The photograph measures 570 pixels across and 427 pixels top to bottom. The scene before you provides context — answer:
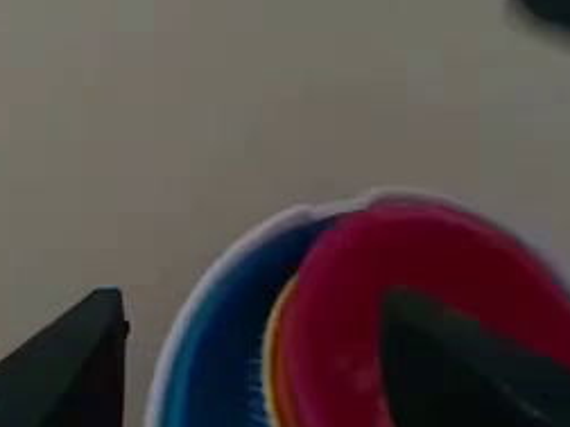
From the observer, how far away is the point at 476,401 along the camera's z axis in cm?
8.0

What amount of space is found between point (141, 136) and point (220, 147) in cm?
3.9

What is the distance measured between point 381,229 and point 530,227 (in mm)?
177

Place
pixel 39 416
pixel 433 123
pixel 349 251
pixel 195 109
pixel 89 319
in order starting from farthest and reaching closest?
pixel 433 123
pixel 195 109
pixel 349 251
pixel 89 319
pixel 39 416

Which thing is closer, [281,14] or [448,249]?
[448,249]

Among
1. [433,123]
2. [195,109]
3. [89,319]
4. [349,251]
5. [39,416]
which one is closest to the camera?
[39,416]

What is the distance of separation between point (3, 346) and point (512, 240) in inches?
7.91

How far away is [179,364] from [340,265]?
0.061m

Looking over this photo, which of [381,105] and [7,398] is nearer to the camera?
[7,398]

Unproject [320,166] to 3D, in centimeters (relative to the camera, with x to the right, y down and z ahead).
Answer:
(1.6, -2.4, 36.9)

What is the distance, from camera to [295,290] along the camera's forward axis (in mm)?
235

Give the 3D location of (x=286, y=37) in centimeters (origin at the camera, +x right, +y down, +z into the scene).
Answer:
(0.0, -9.3, 38.8)

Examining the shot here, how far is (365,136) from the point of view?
1.263 ft

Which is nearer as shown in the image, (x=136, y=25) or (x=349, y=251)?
(x=349, y=251)

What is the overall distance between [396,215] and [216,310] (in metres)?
0.073

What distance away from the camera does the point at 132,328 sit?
1.011 ft

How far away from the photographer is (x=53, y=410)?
0.066m

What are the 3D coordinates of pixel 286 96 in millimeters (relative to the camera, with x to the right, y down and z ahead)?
(0, -60, 375)

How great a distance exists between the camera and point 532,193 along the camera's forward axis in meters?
0.413

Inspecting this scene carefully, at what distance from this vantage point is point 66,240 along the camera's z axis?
309mm

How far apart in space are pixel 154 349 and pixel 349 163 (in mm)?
138

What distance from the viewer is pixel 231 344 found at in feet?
0.768

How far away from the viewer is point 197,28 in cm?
36.9
